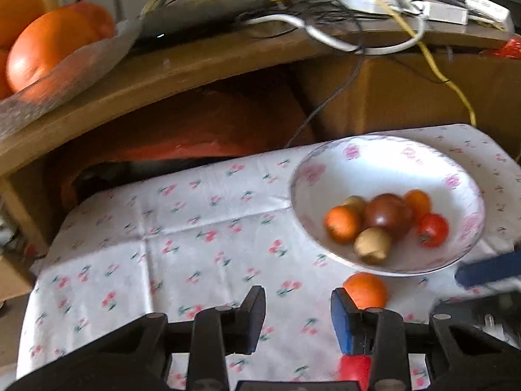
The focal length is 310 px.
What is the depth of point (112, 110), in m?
0.21
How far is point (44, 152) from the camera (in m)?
0.20
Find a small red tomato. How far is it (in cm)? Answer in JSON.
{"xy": [433, 226], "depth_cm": 24.3}
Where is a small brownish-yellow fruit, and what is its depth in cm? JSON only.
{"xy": [373, 241], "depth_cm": 22.7}
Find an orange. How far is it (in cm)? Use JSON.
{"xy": [366, 289], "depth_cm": 21.0}
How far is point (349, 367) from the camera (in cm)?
17.6
